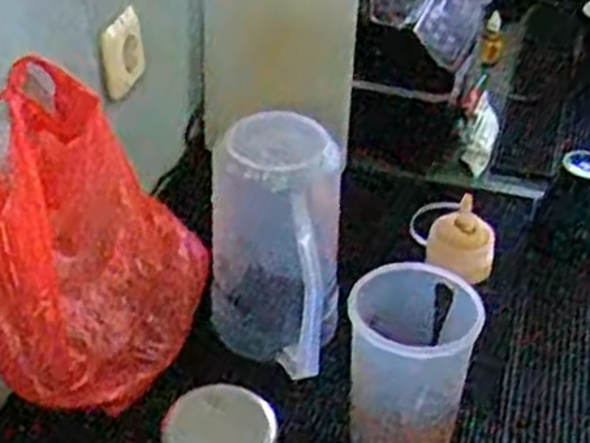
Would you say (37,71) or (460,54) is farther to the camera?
(460,54)

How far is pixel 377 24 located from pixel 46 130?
1.611ft

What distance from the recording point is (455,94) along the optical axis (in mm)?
1182

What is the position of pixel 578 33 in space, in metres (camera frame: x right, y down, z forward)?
(0.538, -0.356, 1.717)

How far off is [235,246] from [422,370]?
0.255 metres

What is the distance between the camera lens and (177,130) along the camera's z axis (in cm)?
121.7

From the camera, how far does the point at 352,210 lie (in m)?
1.131

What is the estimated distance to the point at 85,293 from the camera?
801 mm

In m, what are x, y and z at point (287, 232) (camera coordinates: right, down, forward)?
(-0.007, 0.010, 0.813)

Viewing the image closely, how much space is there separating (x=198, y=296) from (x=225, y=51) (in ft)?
1.417

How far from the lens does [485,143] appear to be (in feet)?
3.949

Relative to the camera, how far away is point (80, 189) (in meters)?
0.820

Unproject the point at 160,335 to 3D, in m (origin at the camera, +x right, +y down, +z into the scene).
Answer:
(-0.129, 0.110, 0.858)

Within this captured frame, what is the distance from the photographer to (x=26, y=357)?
2.541 feet

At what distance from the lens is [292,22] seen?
116.3cm

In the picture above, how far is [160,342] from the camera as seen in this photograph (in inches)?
33.57

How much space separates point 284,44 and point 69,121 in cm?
44.5

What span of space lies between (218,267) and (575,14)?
106.1 centimetres

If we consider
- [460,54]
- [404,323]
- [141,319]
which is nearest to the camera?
[404,323]

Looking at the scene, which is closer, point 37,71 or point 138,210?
point 37,71

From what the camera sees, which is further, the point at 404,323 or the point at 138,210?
the point at 138,210

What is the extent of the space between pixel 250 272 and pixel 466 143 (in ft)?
1.493

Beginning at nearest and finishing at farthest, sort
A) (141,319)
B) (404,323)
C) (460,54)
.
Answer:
(404,323) → (141,319) → (460,54)
